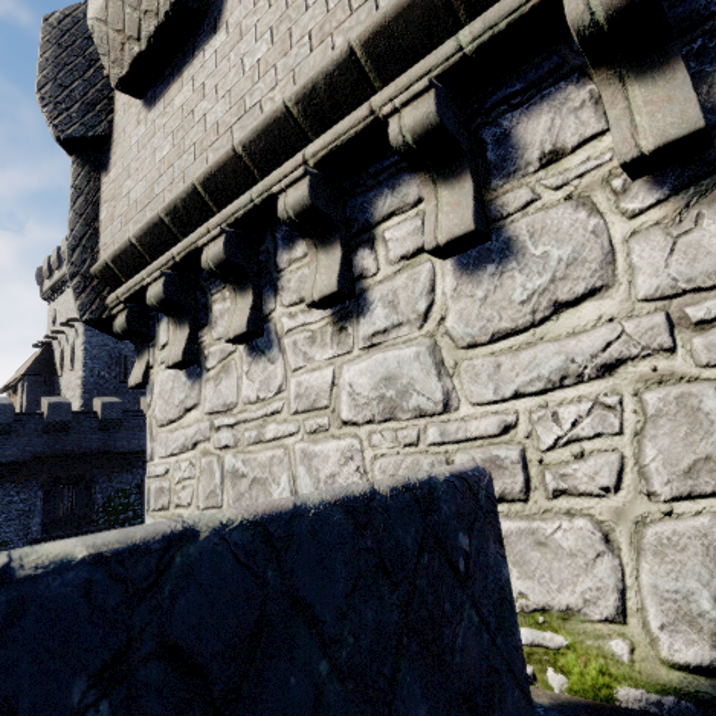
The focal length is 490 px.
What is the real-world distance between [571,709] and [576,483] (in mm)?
850

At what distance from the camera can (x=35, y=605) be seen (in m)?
0.71

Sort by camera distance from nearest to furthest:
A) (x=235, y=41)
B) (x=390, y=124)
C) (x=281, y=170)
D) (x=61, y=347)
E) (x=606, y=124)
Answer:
(x=606, y=124) < (x=390, y=124) < (x=281, y=170) < (x=235, y=41) < (x=61, y=347)

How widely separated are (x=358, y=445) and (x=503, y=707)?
177cm

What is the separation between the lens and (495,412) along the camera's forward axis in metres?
2.39

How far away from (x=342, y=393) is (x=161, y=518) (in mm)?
2636

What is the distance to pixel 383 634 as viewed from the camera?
1126 mm

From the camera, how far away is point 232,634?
2.92 ft

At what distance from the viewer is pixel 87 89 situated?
18.3 ft

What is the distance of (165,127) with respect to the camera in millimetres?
4485

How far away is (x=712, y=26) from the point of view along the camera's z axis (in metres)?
1.77

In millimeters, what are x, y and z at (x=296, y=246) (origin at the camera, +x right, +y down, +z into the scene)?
(-445, -836, 3591)

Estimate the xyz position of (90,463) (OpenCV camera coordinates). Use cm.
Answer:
(-1670, 645, 3258)

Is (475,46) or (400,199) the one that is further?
(400,199)

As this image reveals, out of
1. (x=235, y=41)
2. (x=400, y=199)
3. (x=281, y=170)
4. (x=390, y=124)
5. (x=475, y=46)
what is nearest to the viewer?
(x=475, y=46)

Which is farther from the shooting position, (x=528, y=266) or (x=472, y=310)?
(x=472, y=310)

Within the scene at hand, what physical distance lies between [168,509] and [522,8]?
15.2ft

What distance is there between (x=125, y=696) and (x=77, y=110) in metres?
6.46

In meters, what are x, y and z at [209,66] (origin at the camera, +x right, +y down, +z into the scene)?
(-1.24, -2.45, 3.96)

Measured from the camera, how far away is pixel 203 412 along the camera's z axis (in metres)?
4.36

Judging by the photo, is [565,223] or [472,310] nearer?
[565,223]

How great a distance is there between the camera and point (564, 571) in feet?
7.01

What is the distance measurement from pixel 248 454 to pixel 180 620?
3.08 m
